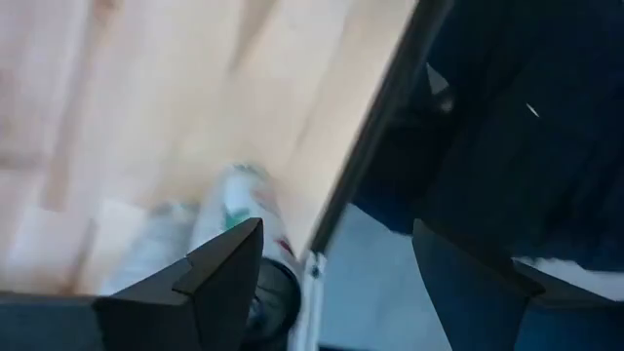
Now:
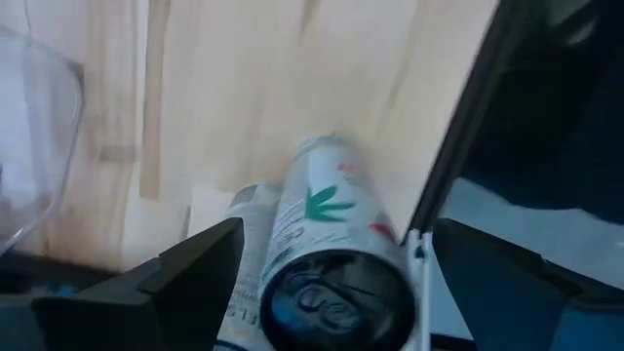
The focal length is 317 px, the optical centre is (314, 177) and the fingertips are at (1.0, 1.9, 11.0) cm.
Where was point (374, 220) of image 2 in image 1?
[279, 237]
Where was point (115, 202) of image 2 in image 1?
[8, 210]
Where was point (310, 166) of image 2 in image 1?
[228, 191]
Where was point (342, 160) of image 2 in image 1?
[256, 187]
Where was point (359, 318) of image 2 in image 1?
[258, 305]
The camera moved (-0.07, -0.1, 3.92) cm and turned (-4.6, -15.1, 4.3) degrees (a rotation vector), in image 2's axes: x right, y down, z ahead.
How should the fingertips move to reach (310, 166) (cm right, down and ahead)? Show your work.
Same point in image 1: (228, 191)
Lens distortion: small
With the camera's turn undone = (228, 191) rotated by (4.6, 15.1, -4.3) degrees = (314, 168)
Parallax in x = 314 − 310 = 4 px, too small to triangulate
Depth by eye ≈ 17.2 cm
Right of the camera = (x − centre x) × depth ÷ focal length = (310 − 314) × 17.2 ÷ 317 = -0.2 cm
Down from the camera = (y − centre y) × depth ÷ focal length = (166 − 177) × 17.2 ÷ 317 = -0.6 cm
From the fingertips = (right, down, depth) − fingertips = (-0.2, -0.6, 17.2) − (1.0, 1.9, 11.0) = (-1.2, -2.5, 6.2) cm
Between the fingers? no
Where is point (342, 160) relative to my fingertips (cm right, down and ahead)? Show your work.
Same point in image 1: (256, 187)
Lens distortion: small
With the camera's turn undone = (256, 187) rotated by (4.6, 15.1, -4.3) degrees = (340, 163)
Parallax in y = 163 − 160 = 3 px, too small to triangulate
Depth by eye ≈ 17.7 cm
Right of the camera = (x − centre x) × depth ÷ focal length = (342 − 314) × 17.7 ÷ 317 = 1.6 cm
Down from the camera = (y − centre y) × depth ÷ focal length = (160 − 177) × 17.7 ÷ 317 = -0.9 cm
From the fingertips = (right, down, depth) − fingertips = (1.6, -0.9, 17.7) − (1.0, 1.9, 11.0) = (0.6, -2.8, 6.7) cm
Between the fingers? no
